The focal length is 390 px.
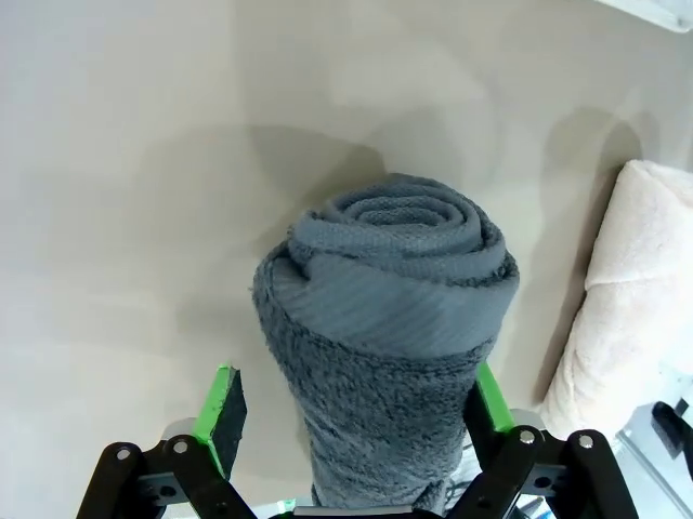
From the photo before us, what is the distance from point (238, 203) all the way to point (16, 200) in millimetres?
87

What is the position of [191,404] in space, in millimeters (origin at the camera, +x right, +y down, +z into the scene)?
(-75, 68, 173)

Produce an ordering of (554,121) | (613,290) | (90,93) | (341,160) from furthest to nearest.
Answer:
(613,290)
(554,121)
(341,160)
(90,93)

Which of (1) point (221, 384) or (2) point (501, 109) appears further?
(2) point (501, 109)

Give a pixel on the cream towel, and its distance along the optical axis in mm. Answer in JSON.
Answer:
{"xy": [639, 293], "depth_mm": 171}

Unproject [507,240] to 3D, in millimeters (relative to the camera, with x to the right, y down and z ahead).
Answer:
(81, -12, 185)

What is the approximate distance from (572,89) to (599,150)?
0.143 feet

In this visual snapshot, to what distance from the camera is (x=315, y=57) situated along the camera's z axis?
0.395ft

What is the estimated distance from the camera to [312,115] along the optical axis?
0.130 metres

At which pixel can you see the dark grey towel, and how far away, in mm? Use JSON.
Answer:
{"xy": [390, 325], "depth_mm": 98}

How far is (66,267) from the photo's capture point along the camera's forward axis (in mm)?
124

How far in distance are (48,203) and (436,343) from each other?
5.44 inches

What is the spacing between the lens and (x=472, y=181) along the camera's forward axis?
6.39 inches

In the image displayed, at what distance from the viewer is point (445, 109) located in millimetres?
143

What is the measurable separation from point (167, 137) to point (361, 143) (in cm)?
6.9

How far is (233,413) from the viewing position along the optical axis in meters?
0.119

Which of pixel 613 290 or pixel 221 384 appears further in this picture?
pixel 613 290

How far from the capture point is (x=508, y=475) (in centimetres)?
7.7

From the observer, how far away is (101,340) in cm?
14.2
